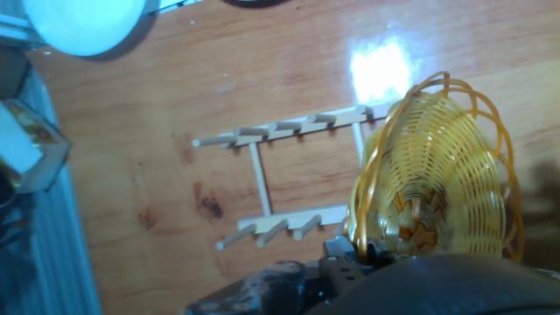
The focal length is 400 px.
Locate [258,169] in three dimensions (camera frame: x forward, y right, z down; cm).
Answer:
(49.6, -3.4, 1.1)

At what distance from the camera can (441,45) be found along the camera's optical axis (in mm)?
432

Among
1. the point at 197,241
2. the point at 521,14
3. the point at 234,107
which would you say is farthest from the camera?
the point at 197,241

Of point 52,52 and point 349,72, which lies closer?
point 349,72

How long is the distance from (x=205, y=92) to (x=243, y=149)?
0.090m

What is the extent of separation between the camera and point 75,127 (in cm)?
57.7

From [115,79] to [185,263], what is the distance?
0.896 ft

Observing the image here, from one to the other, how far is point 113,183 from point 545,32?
0.562 metres

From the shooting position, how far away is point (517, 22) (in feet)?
1.345

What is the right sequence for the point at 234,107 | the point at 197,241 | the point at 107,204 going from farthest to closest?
1. the point at 107,204
2. the point at 197,241
3. the point at 234,107

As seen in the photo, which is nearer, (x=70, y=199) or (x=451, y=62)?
(x=451, y=62)

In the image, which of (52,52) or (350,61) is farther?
(52,52)

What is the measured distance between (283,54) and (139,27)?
20.5 centimetres

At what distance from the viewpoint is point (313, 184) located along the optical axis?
48.6 cm

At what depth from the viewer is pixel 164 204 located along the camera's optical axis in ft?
1.803

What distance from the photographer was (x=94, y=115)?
565mm

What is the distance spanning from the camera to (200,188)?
1.742 feet

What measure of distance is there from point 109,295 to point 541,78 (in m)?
0.627

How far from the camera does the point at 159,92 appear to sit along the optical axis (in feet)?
1.749

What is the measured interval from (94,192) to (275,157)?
28.5 centimetres

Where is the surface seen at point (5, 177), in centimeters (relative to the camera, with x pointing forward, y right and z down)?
(55.4, -39.1, 2.4)

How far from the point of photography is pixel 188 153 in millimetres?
531

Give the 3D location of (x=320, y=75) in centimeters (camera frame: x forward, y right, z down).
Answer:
(47.1, 4.1, -10.0)
